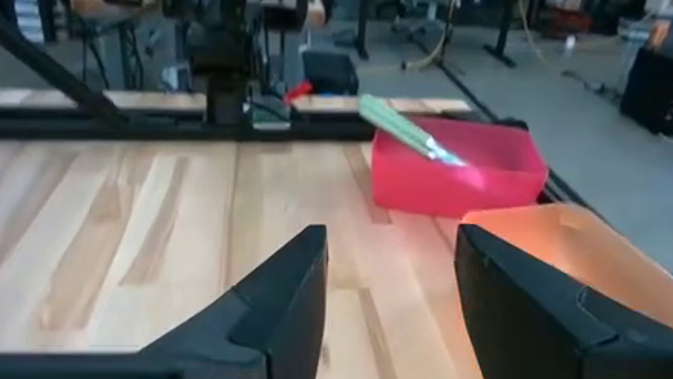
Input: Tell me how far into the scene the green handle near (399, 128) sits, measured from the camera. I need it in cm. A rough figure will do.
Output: 58 cm
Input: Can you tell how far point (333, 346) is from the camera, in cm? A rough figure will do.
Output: 38 cm
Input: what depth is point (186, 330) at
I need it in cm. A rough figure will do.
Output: 6 cm
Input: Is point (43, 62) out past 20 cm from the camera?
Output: yes
